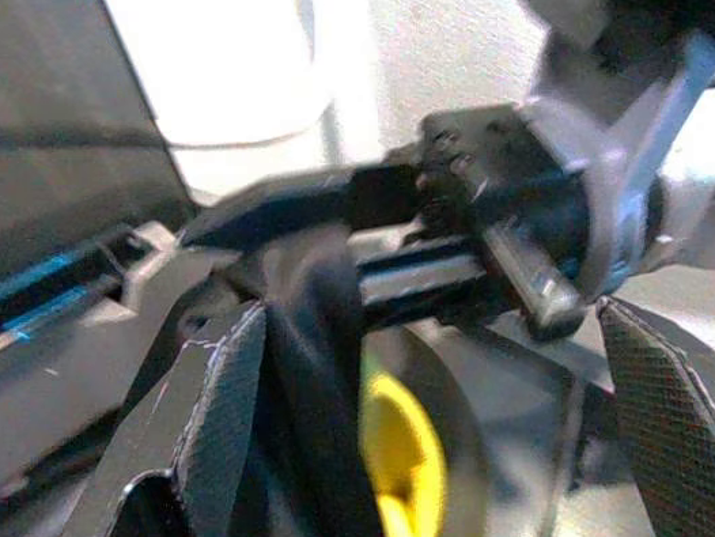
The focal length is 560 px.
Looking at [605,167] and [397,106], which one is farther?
[397,106]

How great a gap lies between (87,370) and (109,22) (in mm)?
187

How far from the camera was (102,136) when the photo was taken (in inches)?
11.83

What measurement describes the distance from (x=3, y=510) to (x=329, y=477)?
283mm

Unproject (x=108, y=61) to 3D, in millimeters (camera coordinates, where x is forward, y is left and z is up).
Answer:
(290, 133, 111)

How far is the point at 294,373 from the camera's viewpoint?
0.382ft

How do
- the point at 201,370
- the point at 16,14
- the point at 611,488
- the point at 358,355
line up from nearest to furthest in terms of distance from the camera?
1. the point at 201,370
2. the point at 358,355
3. the point at 611,488
4. the point at 16,14

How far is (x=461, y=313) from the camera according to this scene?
15.7cm

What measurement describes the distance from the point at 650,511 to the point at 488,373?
0.466 ft

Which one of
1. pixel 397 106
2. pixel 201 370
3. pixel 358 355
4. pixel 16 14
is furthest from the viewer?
pixel 397 106

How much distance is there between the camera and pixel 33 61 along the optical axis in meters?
0.27

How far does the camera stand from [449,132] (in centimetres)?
15.6

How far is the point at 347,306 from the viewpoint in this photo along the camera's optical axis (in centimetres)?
12.5

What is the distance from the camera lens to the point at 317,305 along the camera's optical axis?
0.12m

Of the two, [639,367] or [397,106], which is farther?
[397,106]

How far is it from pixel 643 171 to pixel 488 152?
0.04m

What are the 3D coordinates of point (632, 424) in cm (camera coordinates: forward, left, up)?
(9.5, -4.7, -2.7)

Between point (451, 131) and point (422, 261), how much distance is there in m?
0.04

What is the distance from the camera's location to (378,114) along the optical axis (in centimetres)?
66.4

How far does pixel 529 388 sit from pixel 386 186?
0.11m

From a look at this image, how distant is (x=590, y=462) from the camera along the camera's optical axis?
19.2 centimetres

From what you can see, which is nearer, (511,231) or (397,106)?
(511,231)

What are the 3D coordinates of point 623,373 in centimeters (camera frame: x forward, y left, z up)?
(9.9, -4.8, -1.9)
